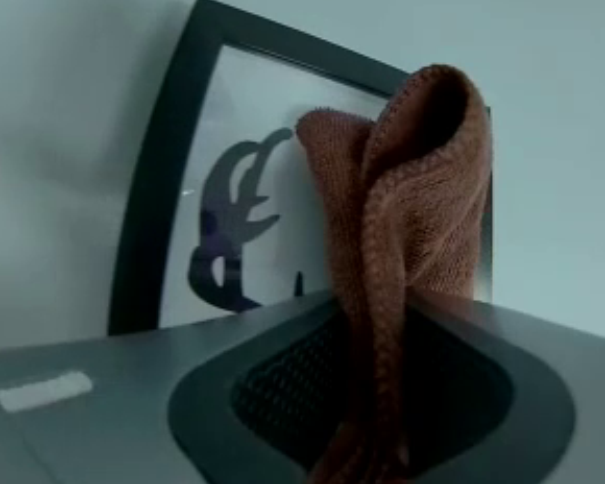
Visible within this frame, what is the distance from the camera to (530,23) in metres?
0.166

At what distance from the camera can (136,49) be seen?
4.17 inches

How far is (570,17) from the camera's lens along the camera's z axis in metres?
0.189

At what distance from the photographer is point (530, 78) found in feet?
0.537
